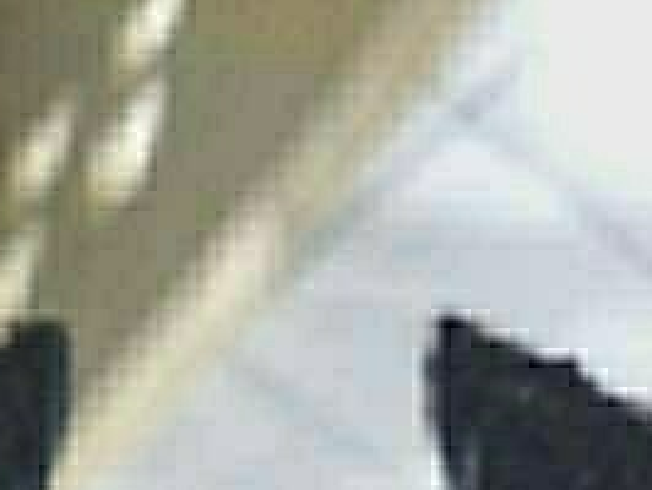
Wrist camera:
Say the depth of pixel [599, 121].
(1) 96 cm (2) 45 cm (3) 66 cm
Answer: 1
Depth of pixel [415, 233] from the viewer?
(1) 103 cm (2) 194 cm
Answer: 1
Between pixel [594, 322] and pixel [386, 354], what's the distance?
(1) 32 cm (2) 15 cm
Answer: 2
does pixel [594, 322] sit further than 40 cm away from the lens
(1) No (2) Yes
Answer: 2
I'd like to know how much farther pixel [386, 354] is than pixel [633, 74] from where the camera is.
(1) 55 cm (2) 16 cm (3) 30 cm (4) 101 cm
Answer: 2
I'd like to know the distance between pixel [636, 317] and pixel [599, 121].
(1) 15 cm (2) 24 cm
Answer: 1
